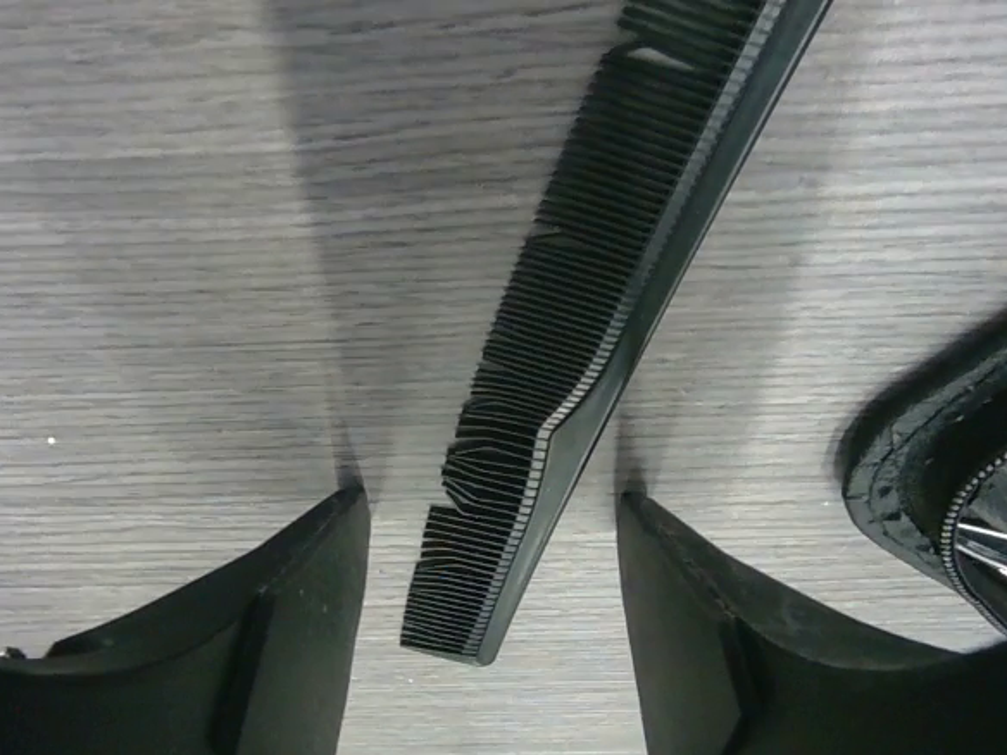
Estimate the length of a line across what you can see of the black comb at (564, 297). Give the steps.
True span ~ 2.4 cm
Edge pixels: (513, 271), (647, 339)
Span in pixels = sqrt((647 - 513)**2 + (339 - 271)**2) = 150 px
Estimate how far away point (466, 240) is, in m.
0.107
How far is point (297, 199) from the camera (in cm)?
10.2
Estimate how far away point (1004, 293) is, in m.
0.113
